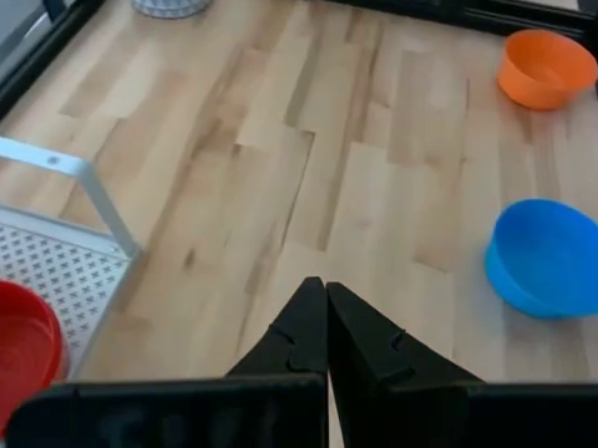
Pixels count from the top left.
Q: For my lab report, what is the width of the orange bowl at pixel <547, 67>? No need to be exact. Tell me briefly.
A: The orange bowl at pixel <547, 67>: about 12 centimeters.
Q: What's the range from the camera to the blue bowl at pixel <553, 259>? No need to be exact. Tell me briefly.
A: Close to 41 centimeters.
